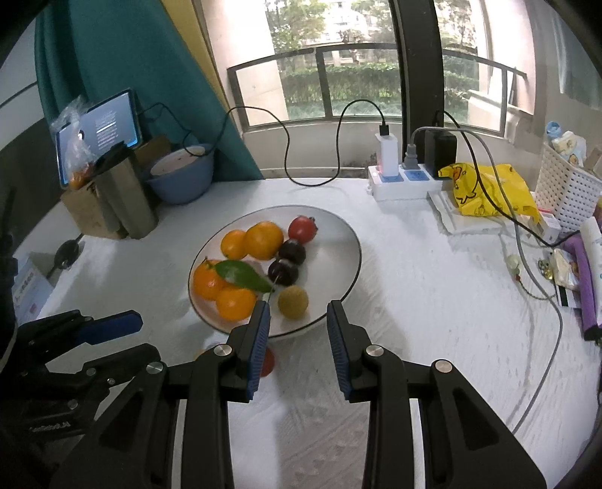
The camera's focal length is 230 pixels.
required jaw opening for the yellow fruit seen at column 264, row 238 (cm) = 3.8
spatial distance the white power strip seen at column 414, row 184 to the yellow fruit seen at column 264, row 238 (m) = 0.223
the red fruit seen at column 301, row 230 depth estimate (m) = 0.254
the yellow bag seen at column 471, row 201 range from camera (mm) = 206
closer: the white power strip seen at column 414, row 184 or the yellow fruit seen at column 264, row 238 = yellow fruit
